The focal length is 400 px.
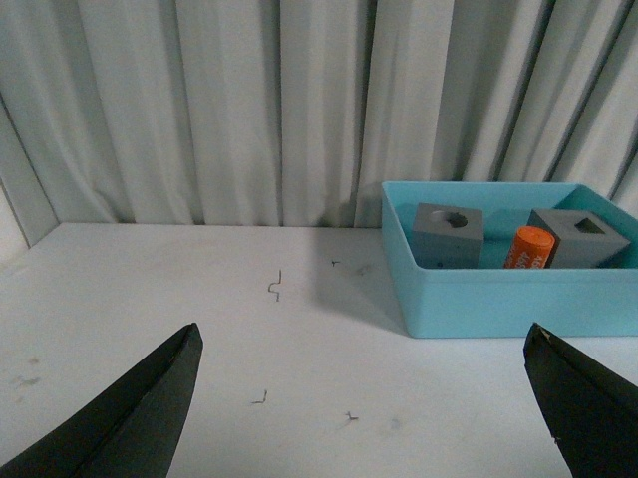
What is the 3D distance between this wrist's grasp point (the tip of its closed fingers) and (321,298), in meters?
0.425

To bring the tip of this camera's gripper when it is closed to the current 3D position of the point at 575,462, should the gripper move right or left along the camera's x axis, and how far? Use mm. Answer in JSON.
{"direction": "right", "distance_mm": 45}

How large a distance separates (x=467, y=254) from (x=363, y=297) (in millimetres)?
143

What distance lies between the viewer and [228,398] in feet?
1.279

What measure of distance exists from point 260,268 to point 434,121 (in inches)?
12.92

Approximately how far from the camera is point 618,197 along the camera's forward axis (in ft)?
2.157

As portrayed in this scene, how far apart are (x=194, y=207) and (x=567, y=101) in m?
0.586

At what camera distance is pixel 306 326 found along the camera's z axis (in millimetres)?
480

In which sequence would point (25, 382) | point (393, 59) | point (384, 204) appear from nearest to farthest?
point (25, 382), point (393, 59), point (384, 204)

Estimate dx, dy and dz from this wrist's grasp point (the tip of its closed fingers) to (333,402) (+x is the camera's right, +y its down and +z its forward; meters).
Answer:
(0.006, 0.133, 0.287)

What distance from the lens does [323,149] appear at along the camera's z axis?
0.603 meters

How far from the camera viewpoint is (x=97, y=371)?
416 millimetres

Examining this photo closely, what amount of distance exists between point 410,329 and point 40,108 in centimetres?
57.6

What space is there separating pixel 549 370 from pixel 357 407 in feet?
1.053

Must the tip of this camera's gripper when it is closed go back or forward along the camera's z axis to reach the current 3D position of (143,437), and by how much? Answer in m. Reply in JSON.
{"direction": "back", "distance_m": 0.028}

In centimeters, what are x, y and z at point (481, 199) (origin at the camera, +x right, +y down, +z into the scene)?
(25.4, -7.0, 61.6)

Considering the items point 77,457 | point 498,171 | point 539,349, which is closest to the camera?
point 77,457

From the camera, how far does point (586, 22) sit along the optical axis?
497 millimetres

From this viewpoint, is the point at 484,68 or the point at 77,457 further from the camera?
the point at 484,68

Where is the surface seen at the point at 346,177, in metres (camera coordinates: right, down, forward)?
(0.043, -0.105, 0.626)

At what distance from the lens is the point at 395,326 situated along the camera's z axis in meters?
0.482

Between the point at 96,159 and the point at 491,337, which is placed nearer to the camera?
the point at 491,337

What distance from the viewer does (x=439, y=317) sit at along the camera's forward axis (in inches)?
17.29

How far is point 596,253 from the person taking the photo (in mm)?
508

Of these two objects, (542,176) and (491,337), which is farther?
(542,176)

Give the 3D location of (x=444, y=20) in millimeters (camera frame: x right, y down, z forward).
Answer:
(157, -281, 495)

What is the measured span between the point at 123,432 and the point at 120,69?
571mm
